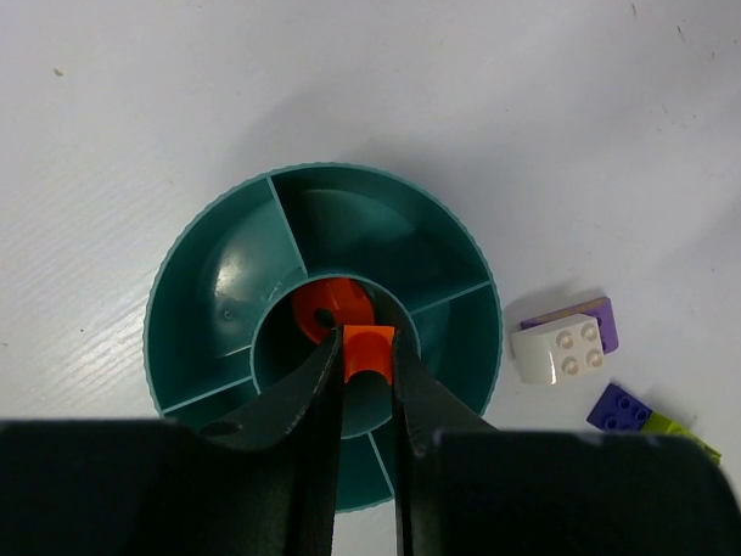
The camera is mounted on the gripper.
Tell me whether the bowl @ 220,279 has to head closer to the camera or farther from the camera to reach the orange brick @ 369,347.
closer
Someone wants to drag the bowl @ 220,279 to the orange brick @ 369,347. Do they drag it right or left in the picture?
right
